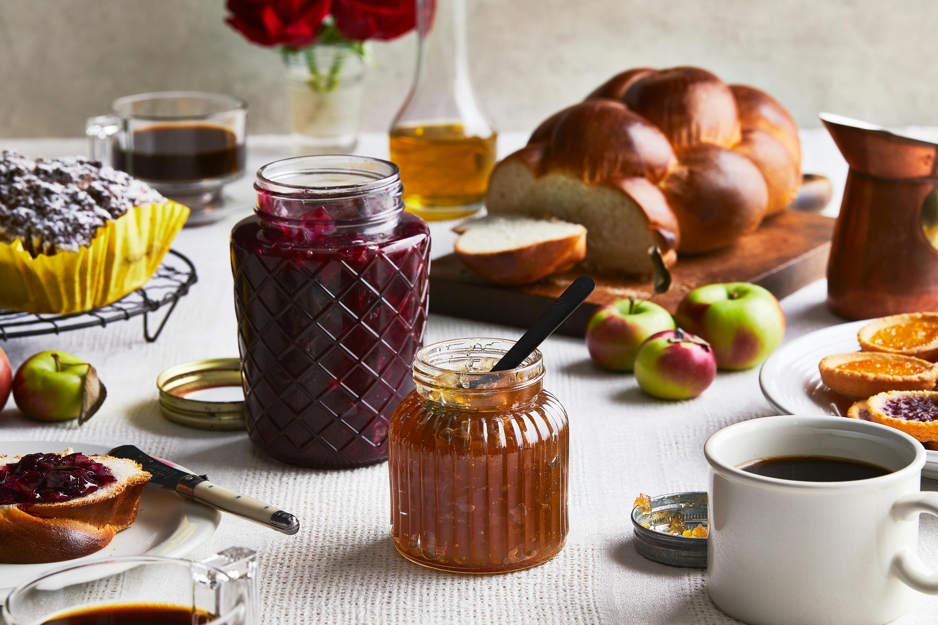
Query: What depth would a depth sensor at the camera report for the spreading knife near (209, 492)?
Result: about 74.9 centimeters
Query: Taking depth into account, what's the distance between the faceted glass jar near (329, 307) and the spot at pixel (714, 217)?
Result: about 39.7 centimeters
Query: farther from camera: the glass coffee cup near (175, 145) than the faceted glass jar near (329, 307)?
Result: yep
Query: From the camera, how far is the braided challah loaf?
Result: about 111.1 centimeters
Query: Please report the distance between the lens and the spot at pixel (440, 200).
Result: about 126.8 centimeters
